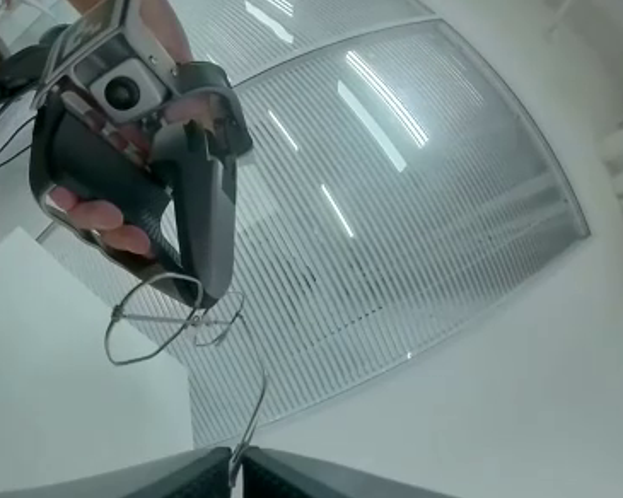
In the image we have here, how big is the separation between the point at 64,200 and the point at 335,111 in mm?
884

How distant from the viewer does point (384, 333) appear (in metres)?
0.717

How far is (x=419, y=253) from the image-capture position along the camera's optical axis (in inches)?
30.58

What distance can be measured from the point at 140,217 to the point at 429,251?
0.786m

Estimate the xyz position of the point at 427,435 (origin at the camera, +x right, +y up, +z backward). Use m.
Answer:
(0.306, -0.416, -0.516)

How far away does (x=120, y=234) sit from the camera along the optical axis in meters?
0.120

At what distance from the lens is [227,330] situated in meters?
0.666

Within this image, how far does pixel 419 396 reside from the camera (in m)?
0.601

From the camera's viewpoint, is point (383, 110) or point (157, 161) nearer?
point (157, 161)

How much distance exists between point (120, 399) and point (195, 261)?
458 mm

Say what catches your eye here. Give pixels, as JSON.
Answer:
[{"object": "lenses", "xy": [169, 319]}]

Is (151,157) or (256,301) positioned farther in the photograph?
(256,301)

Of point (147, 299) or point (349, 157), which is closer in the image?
point (147, 299)

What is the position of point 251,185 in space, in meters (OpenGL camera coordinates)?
(-0.170, 0.195, -0.772)

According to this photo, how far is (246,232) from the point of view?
2.428 ft

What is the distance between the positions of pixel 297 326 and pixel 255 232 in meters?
0.294

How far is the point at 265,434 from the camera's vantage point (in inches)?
23.23

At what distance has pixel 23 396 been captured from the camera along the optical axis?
0.174m
